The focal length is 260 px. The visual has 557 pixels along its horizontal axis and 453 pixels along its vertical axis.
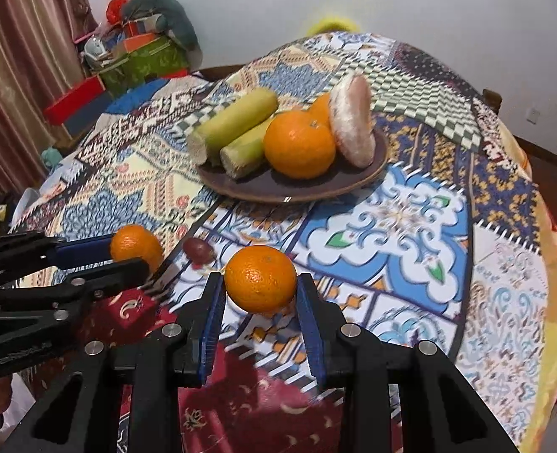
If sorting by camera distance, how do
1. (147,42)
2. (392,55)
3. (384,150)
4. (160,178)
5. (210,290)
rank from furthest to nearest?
(147,42) > (392,55) > (160,178) > (384,150) > (210,290)

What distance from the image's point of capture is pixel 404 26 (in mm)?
888

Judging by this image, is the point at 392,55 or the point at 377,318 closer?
the point at 377,318

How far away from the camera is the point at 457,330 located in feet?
0.432

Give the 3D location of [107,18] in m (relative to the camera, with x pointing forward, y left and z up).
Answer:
(1.150, 1.251, 1.567)

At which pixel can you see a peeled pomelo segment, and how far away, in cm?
[352, 125], 19.2 cm

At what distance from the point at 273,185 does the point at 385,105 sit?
21.6 cm

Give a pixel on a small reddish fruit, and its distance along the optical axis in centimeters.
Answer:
[198, 252], 18.5 centimeters

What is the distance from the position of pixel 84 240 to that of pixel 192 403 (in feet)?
0.408

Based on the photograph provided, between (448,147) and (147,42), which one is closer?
(448,147)

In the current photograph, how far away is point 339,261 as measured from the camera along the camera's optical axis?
0.564 ft

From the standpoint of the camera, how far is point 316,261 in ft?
0.574

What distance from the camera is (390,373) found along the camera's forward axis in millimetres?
66

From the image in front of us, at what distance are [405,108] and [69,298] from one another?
1.275ft

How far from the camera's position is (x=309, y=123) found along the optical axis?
0.658 feet

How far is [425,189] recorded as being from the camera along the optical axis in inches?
8.00

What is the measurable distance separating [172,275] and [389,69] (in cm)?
49.4

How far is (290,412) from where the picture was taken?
4.41 inches

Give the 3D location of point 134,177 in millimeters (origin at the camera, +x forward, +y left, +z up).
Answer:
(261, 163, 55)
